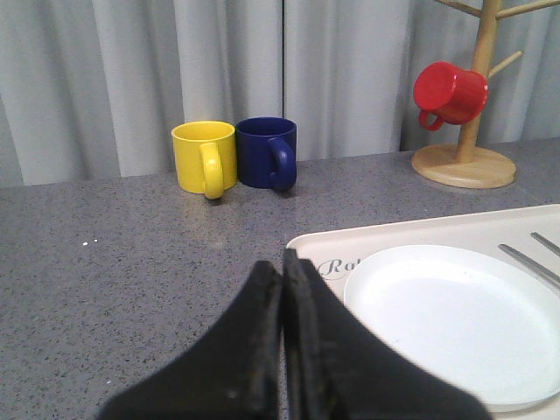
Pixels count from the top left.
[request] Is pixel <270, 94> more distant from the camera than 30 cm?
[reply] yes
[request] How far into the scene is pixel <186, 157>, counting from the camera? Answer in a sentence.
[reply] In this image, the depth of pixel <186, 157> is roughly 58.9 cm.
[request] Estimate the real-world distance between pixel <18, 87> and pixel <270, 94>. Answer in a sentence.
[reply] The estimated distance from pixel <270, 94> to pixel <18, 87> is 34.6 cm.
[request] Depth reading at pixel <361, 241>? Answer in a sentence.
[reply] Pixel <361, 241> lies at roughly 49.1 cm from the camera.
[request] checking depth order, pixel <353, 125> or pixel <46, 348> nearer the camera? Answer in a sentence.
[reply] In the depth comparison of pixel <353, 125> and pixel <46, 348>, the closer one is pixel <46, 348>.
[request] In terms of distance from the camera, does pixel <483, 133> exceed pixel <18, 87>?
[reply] yes
